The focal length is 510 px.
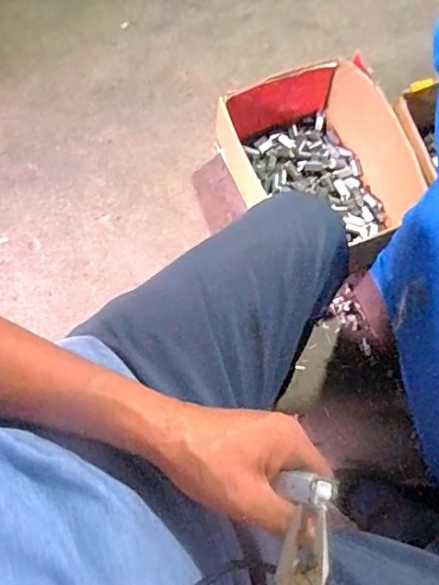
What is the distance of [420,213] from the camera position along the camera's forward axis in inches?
27.08

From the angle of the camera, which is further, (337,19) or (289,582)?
(337,19)

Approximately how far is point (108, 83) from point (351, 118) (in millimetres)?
578

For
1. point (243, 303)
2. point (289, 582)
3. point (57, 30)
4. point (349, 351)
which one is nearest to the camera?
point (289, 582)

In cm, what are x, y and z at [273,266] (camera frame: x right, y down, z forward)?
(5.5, -2.6, 52.2)

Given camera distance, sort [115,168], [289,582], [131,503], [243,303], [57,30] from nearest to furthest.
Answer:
[289,582] < [131,503] < [243,303] < [115,168] < [57,30]

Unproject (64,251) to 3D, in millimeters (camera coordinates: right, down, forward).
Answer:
(-330, -87, 1087)

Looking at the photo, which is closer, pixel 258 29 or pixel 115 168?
pixel 115 168

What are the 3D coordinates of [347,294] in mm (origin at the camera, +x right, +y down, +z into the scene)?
(260, 5, 1052)

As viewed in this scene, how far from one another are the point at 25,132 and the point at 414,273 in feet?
3.040

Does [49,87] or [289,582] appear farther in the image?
[49,87]

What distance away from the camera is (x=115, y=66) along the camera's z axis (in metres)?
1.257

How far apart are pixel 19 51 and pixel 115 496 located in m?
1.272

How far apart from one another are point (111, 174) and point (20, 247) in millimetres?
261

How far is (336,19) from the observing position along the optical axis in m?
1.326

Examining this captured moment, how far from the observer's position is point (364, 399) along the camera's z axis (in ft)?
3.316

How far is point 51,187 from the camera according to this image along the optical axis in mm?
1145

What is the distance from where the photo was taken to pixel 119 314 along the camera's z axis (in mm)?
481

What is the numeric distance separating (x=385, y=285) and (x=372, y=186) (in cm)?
36.5

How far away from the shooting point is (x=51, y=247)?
1087 millimetres

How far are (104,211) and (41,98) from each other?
1.142 ft

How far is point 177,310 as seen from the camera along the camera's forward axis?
492 mm

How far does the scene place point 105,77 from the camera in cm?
124.8
